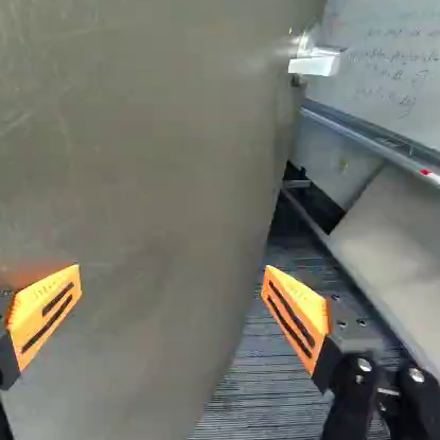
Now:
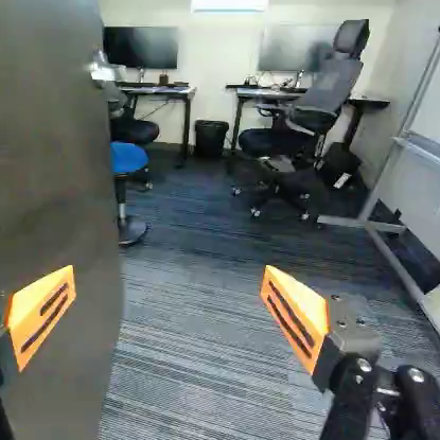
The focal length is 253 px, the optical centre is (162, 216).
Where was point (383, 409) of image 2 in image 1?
on the gripper
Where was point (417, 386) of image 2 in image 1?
on the gripper
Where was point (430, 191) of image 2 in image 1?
[323, 146]
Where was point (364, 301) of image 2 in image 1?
[282, 250]
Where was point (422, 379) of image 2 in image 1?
on the gripper
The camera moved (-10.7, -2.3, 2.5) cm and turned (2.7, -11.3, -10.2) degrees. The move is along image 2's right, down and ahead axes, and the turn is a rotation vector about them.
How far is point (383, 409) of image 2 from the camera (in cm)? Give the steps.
In image 1: it moves with the camera, so can't triangulate
Estimated depth ~ 10.1 cm
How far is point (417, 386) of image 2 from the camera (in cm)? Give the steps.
In image 1: it moves with the camera, so can't triangulate
Estimated depth ~ 9.1 cm
